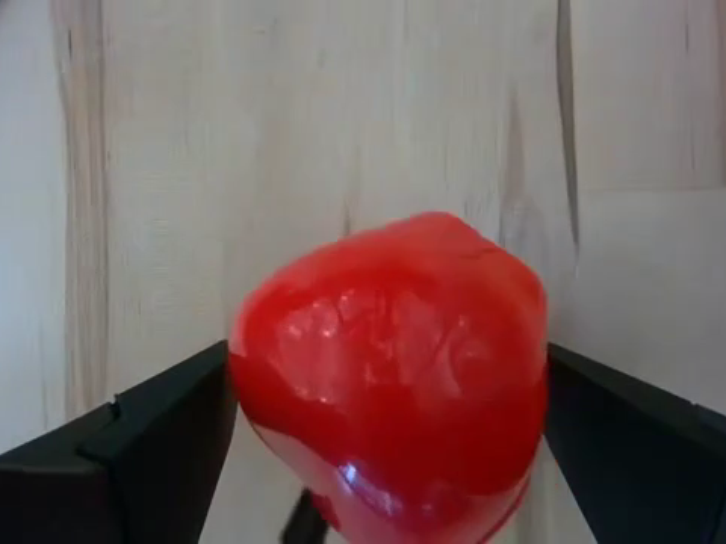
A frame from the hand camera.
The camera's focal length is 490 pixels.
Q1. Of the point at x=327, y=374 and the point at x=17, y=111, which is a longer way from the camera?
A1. the point at x=17, y=111

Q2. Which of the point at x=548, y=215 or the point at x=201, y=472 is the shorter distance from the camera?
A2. the point at x=201, y=472

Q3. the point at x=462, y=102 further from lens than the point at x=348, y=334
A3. yes

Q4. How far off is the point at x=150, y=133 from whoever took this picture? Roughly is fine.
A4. about 5 inches

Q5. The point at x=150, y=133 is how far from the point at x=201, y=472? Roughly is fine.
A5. about 3 inches

